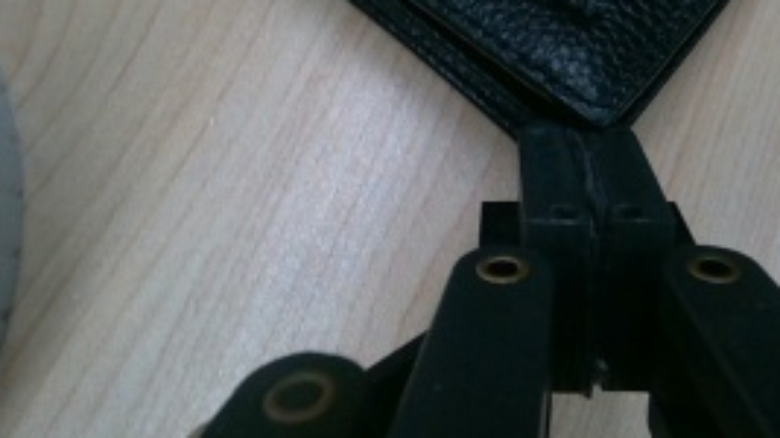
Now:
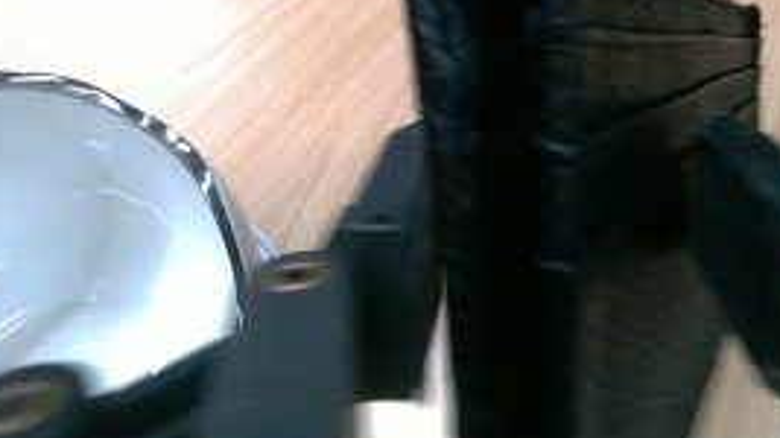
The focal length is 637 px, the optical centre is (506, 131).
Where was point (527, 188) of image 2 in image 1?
moved
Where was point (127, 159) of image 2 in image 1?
out of view
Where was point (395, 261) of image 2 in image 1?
on the gripper
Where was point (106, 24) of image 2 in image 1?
out of view
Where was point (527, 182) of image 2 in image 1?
moved
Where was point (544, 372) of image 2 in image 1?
moved
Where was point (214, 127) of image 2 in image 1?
out of view
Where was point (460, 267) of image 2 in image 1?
moved
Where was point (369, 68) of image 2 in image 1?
out of view
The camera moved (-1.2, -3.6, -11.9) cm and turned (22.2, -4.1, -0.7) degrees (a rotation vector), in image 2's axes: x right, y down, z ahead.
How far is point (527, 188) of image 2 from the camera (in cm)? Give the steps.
Same point in image 1: it moved, so can't triangulate
Depth by eye ~ 7.5 cm
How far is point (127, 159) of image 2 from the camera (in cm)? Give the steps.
Same point in image 1: out of view, so can't triangulate
Depth by eye ~ 19.0 cm
